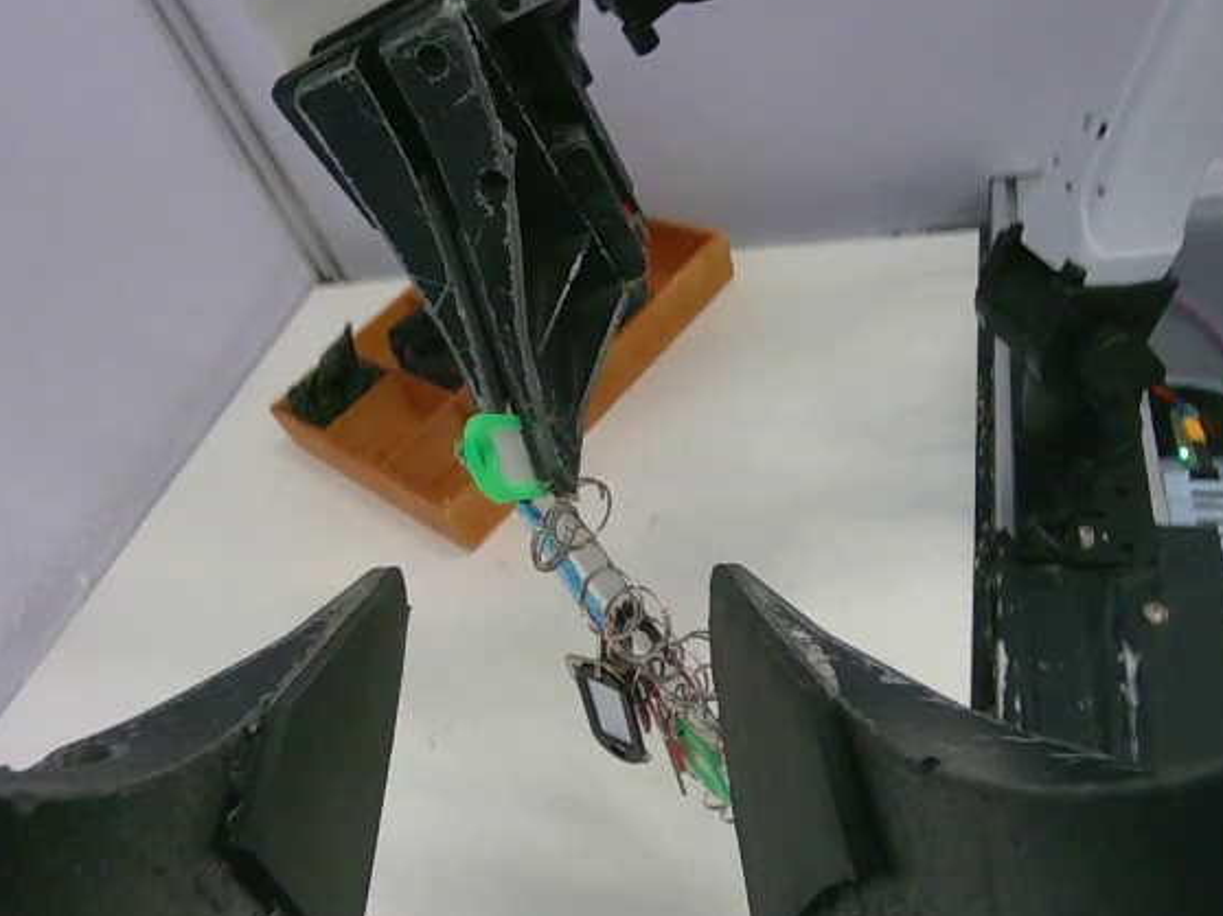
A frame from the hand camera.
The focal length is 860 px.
As for the green-tagged key seen at (698, 746) and the green tag seen at (494, 441), the farther away is the green-tagged key.
From the image, the width of the green tag seen at (494, 441) is estimated at 0.6 inches.
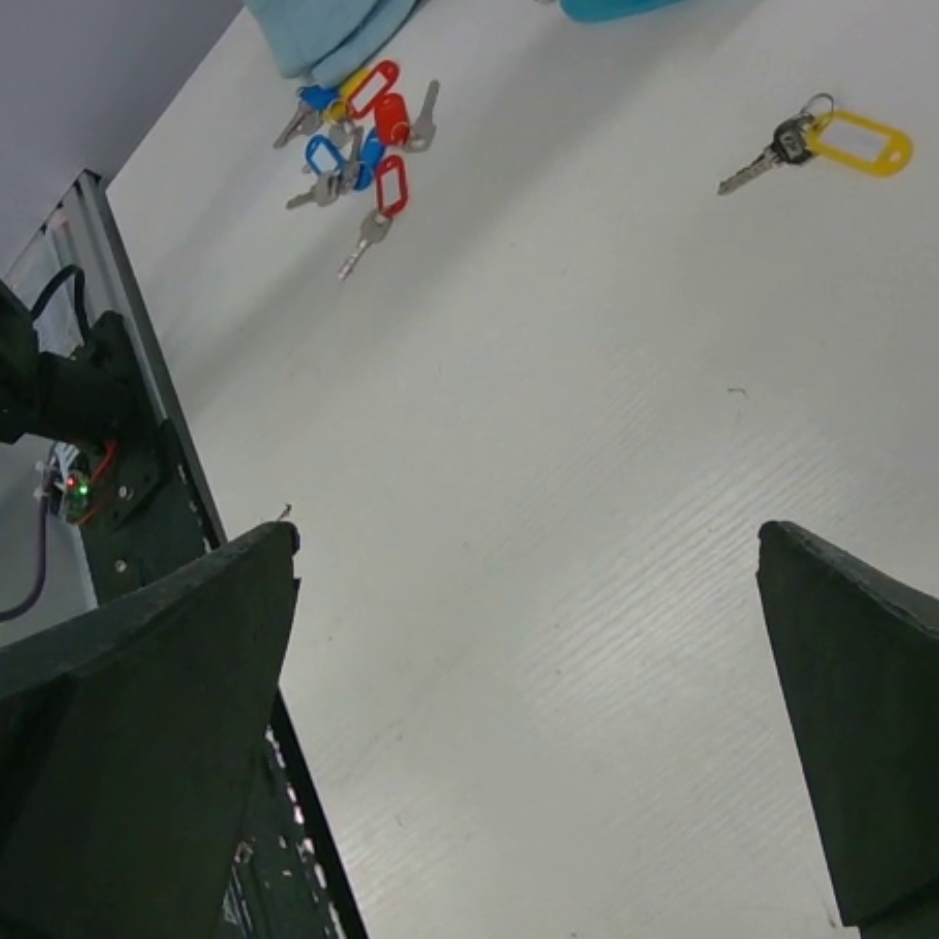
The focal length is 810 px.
From the image, the width of the yellow-tagged key seen at (861, 143) is estimated at 0.9 inches.
